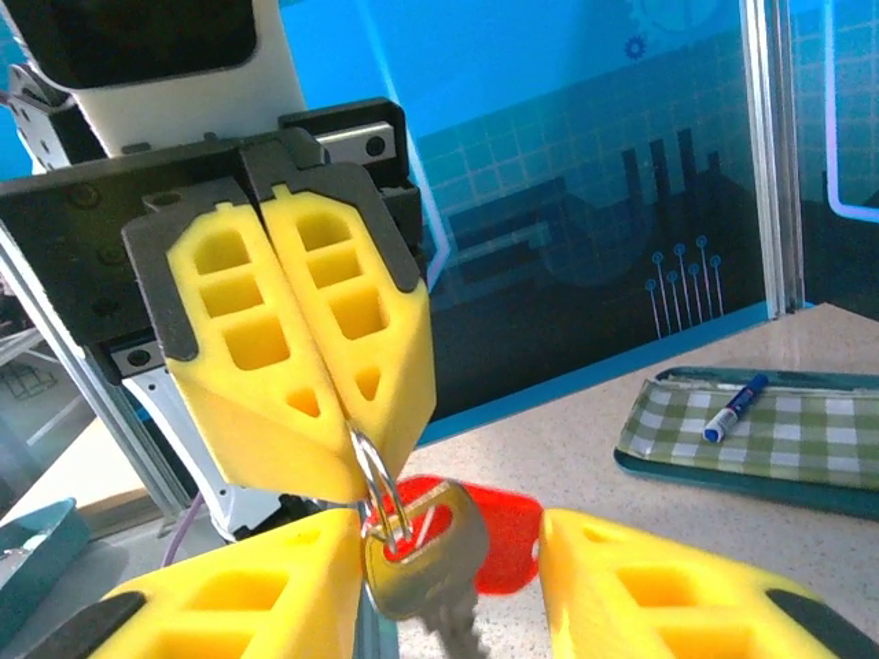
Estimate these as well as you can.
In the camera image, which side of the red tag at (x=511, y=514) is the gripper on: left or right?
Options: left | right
left
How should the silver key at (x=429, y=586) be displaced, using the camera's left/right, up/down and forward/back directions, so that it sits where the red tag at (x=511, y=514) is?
15mm to the right, 9mm up and 9mm forward
